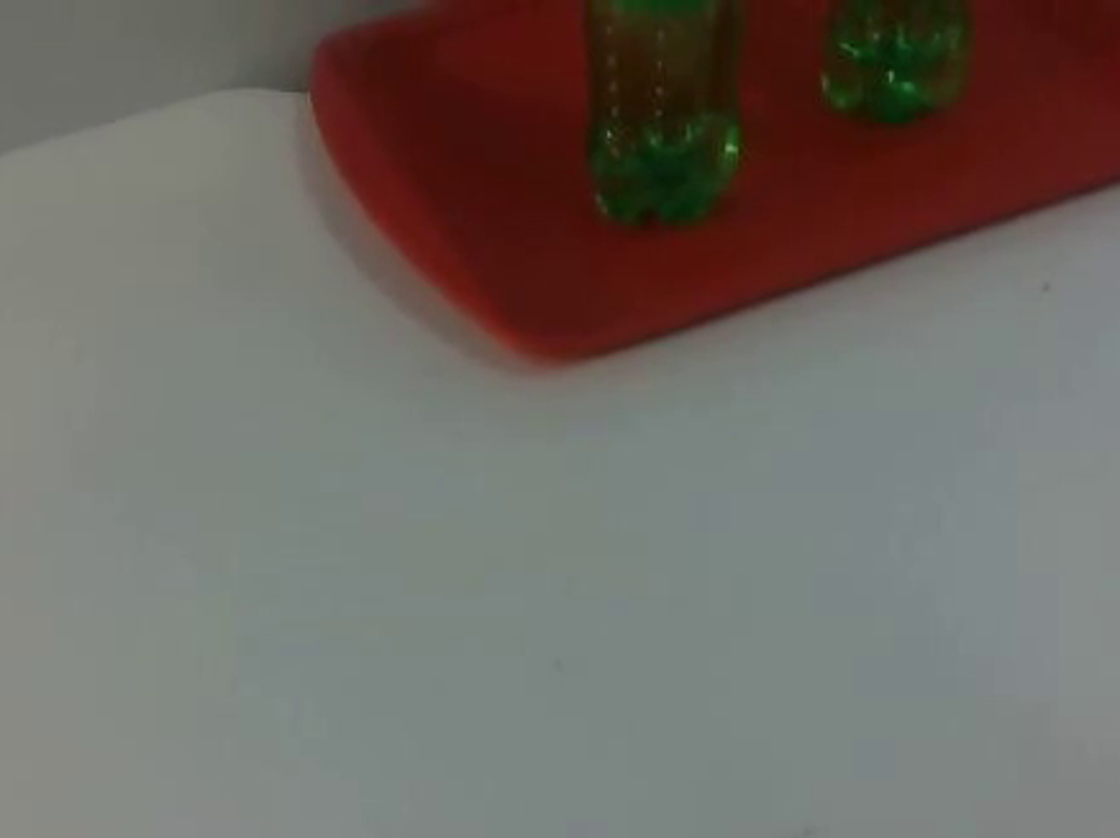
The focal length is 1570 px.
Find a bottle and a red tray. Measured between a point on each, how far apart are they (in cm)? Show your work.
Bottle: at (665, 57), depth ≈ 59.1 cm
Red tray: at (452, 103), depth ≈ 71.4 cm
Difference in the image plane ≈ 8.7 cm
Depth difference = 71.4 - 59.1 = 12.3 cm
Straight-line distance = √(difference in the image plane² + depth difference²) = √(8.7² + 12.3²) = 15.1 cm
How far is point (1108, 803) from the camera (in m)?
0.465
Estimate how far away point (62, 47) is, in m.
0.689
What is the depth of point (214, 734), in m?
0.502
